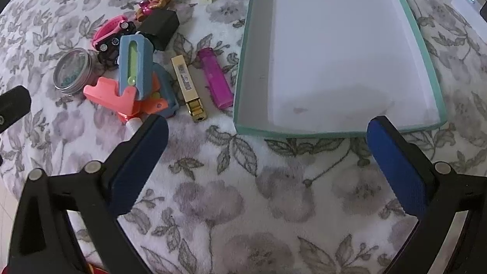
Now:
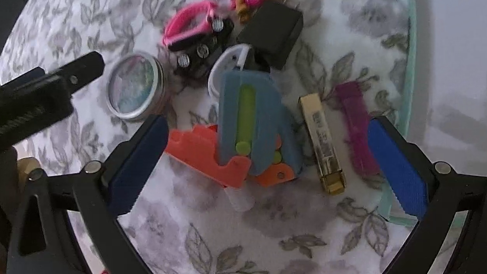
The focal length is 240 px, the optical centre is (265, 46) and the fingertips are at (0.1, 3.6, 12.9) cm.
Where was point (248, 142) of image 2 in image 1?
[134, 76]
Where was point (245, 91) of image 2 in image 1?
[132, 45]
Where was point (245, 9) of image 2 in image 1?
[142, 16]
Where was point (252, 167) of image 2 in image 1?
[137, 93]
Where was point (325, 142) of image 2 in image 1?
[186, 81]
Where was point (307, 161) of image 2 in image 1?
[181, 103]
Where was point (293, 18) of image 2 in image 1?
[169, 15]
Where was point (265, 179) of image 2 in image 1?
[148, 106]
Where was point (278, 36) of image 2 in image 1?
[158, 24]
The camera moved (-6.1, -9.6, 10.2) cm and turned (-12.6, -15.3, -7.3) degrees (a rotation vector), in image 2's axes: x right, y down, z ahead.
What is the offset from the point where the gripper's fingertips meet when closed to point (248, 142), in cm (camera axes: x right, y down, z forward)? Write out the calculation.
Same point in image 1: (134, 76)
Lens distortion: large, but it mostly cancels out here
With the camera's turn undone = (134, 76) rotated by (12.6, 15.3, 7.3) degrees = (209, 11)
Disparity in y = 11 - 142 = -131 px
Pixels from centre = 11 - 46 = -35 px
Depth = (focal length * move down - pixels from centre * move ahead) / disparity = (240 * (-9.6) - (-35) * 10.2) / (-131) = (-2304 - (-357)) / (-131) = -1947 / (-131) = 14.9 cm
Right of the camera ~ -1.1 cm
Down from the camera ~ 6.3 cm
From the fingertips = (right, down, depth) - fingertips = (-1.1, 6.3, 14.9) - (0.1, 3.6, 12.9) = (-1.2, 2.7, 2.0) cm
Between the fingers? no
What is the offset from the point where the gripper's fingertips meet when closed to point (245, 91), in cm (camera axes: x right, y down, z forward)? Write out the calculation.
Same point in image 1: (132, 45)
Lens distortion: large, but it mostly cancels out here
With the camera's turn undone = (132, 45) rotated by (12.6, 15.3, 7.3) degrees = (208, -18)
Disparity in y = -18 - 91 = -109 px
Pixels from centre = -18 - 46 = -64 px
Depth = (focal length * move down - pixels from centre * move ahead) / disparity = (240 * (-9.6) - (-64) * 10.2) / (-109) = (-2304 - (-652.8)) / (-109) = -1651.2 / (-109) = 15.1 cm
Right of the camera = (x - centre x) * depth / focal length = (245 - 265) * 15.1 / 240 = -1.3 cm
Down from the camera = (y - centre y) * depth / focal length = (91 - 46) * 15.1 / 240 = 2.8 cm
From the fingertips = (right, down, depth) - fingertips = (-1.3, 2.8, 15.1) - (0.1, 3.6, 12.9) = (-1.4, -0.8, 2.2) cm
Between the fingers? no
